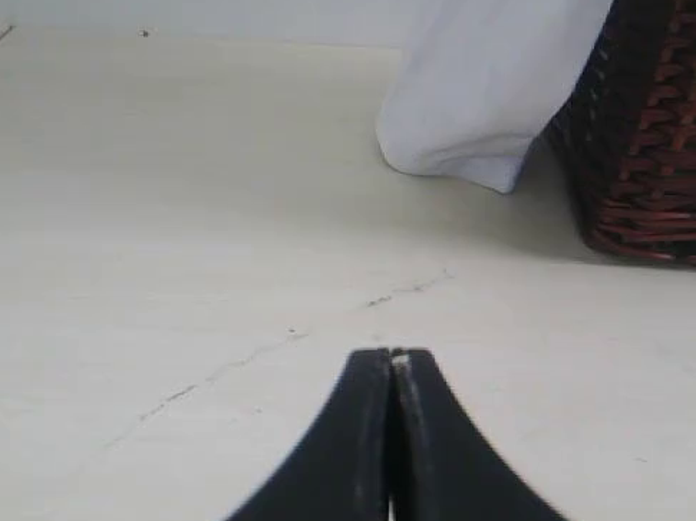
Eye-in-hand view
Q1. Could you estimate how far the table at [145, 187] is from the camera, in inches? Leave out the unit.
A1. 18.7

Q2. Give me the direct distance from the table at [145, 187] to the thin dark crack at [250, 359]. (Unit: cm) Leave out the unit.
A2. 17.5

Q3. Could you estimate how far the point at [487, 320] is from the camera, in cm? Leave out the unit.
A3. 37.9

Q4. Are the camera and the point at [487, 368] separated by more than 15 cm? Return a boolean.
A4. True

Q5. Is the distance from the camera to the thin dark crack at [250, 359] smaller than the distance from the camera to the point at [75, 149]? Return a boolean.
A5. True

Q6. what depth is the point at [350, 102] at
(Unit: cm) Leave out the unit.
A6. 57.5

